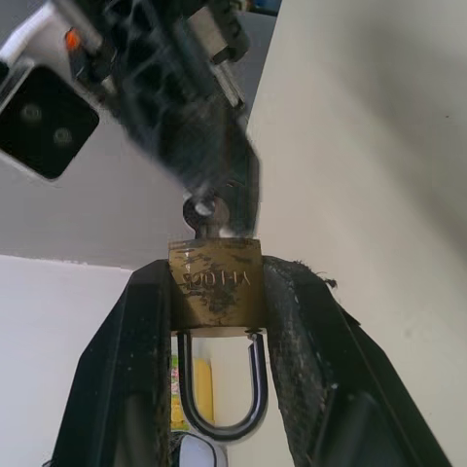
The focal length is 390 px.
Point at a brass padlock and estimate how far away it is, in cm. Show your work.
Location: (218, 302)
Edge pixels: (175, 288), (262, 286)
Apparent span = sqrt((262 - 175)^2 + (288 - 286)^2) = 87 px
True span: about 2.1 cm
Depth = focal length * true span / apparent span = 390 * 2.1 / 87 = 9.4 cm
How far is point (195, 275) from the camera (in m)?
0.092
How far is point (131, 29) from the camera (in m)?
0.107
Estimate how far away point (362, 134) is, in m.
0.261
